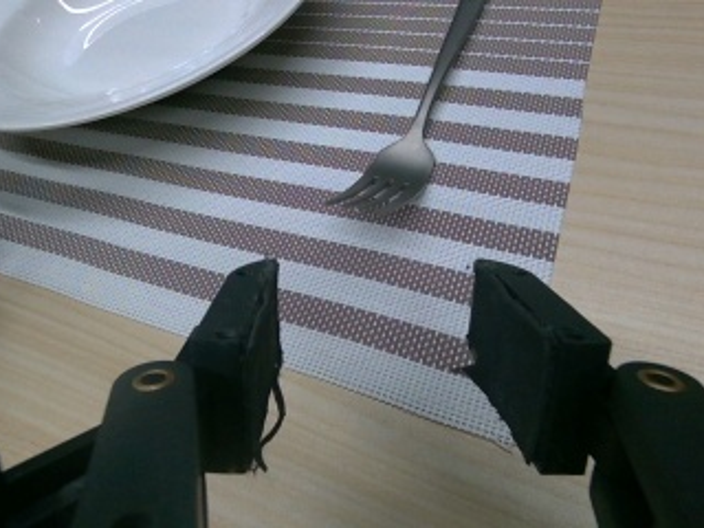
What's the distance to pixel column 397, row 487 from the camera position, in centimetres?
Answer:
I'd estimate 12.6 cm.
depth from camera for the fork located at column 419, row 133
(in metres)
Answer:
Roughly 0.191 m.
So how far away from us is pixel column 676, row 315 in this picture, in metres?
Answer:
Pixel column 676, row 315 sits about 0.140 m away.
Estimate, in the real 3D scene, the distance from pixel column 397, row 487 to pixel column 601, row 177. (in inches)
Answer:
My estimate is 4.9 in.
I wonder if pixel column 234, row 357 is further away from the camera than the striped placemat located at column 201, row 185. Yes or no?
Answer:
No.
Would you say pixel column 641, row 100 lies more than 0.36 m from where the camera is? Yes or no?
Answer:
No.
